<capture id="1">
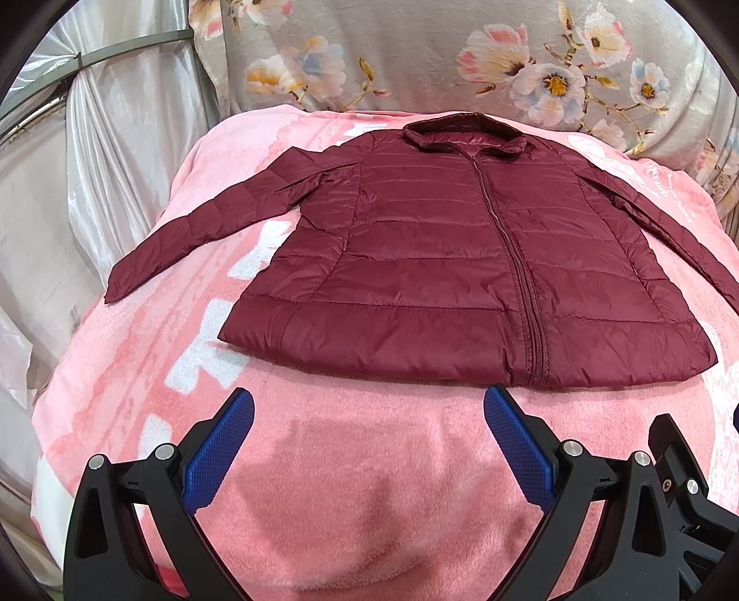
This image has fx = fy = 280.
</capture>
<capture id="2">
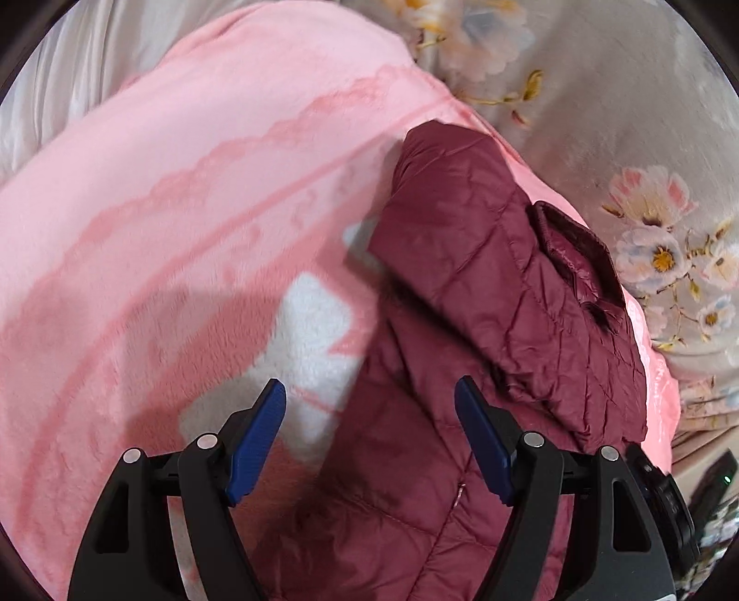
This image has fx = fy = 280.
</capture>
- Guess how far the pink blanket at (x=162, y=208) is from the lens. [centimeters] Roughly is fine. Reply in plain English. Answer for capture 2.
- The distance between the lens and the pink blanket at (x=162, y=208) is 14 cm.
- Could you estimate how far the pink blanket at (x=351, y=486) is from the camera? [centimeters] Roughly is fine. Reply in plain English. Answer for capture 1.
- The camera's distance to the pink blanket at (x=351, y=486) comes out to 16 cm.
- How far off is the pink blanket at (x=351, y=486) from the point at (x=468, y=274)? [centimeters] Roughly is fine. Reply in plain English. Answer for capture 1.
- The distance separating the point at (x=468, y=274) and the pink blanket at (x=351, y=486) is roughly 19 cm.
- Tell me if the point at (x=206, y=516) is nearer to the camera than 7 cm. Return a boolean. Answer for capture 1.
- False
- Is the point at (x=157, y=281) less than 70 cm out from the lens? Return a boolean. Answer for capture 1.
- True
